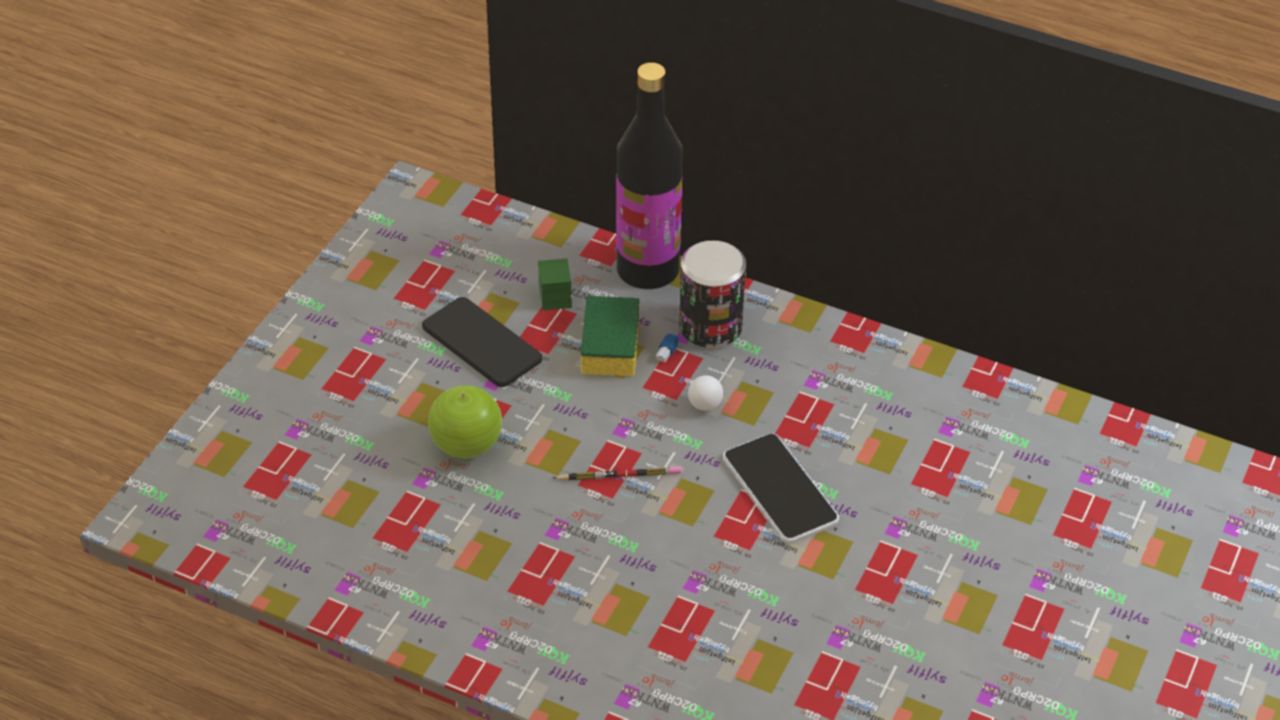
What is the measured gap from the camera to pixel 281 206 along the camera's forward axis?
393.6 centimetres

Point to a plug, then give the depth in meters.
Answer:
(667, 347), 2.615 meters

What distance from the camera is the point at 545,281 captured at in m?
2.645

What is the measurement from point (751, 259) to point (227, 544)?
0.940 m

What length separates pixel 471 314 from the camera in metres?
2.656

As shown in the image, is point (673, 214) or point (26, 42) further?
point (26, 42)

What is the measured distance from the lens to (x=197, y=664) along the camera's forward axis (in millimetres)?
3256

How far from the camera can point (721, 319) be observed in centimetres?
259.4

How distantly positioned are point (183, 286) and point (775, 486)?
64.03 inches

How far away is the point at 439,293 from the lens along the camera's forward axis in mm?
2692

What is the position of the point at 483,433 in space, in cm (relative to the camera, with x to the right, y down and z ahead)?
(-17.1, 8.0, 246.6)

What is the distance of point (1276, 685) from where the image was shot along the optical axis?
2308mm

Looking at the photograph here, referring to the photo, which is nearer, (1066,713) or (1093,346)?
(1066,713)

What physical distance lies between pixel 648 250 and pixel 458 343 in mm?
248

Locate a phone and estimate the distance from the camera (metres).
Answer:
[482, 342], 2.624 metres

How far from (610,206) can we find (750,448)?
2.314 feet

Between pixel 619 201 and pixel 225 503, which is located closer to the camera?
pixel 225 503

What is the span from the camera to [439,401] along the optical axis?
8.134ft

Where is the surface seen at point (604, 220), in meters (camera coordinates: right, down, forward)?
(-0.049, -0.194, 3.150)
